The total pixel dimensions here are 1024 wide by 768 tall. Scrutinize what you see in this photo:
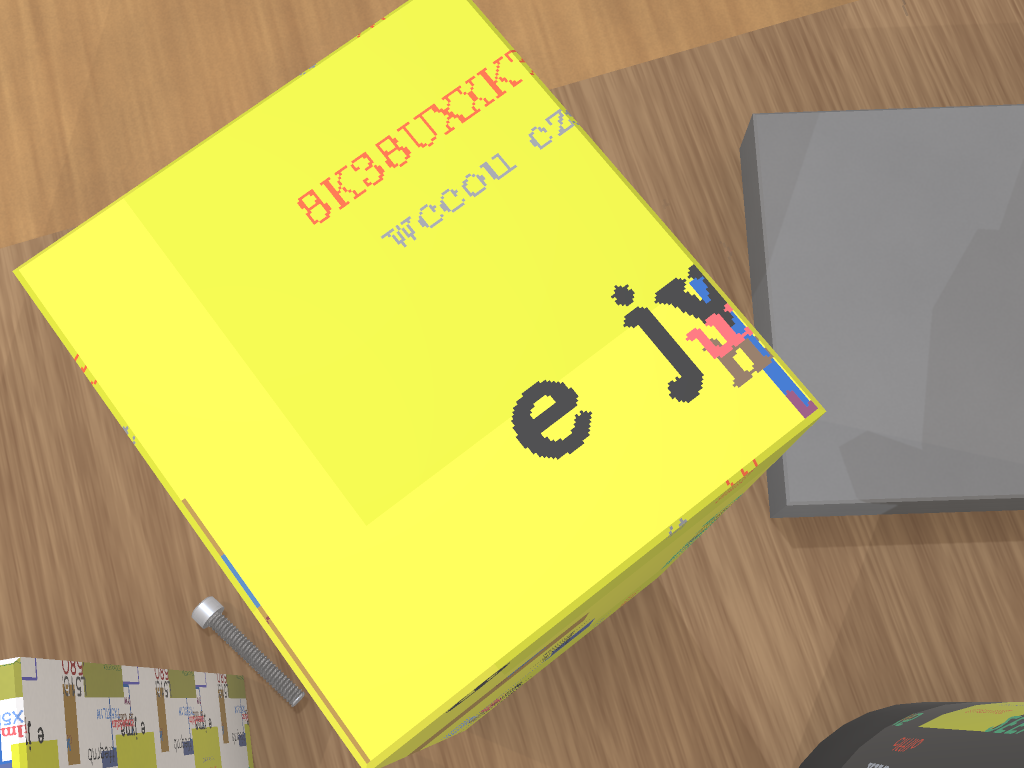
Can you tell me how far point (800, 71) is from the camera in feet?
1.219

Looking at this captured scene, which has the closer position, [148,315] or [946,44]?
[148,315]

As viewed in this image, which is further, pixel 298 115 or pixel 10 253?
pixel 10 253

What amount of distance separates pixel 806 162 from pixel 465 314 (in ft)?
0.716

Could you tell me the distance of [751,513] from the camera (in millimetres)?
338

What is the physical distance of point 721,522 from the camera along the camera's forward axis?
337 mm

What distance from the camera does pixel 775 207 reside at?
0.334 m

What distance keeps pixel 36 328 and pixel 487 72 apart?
24.5cm

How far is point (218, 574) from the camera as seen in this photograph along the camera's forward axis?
33.6 cm

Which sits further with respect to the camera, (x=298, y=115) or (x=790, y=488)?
(x=790, y=488)

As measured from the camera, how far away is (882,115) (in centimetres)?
34.1

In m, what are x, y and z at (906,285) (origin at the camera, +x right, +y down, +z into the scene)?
(0.106, -0.027, 0.328)

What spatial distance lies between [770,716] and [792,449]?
7.2cm

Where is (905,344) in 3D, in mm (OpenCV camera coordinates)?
(105, -10, 324)

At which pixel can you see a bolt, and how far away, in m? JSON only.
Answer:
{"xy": [245, 648], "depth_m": 0.325}

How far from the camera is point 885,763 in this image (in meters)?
0.255

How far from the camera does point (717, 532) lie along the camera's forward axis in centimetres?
33.7

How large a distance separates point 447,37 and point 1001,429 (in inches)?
8.66
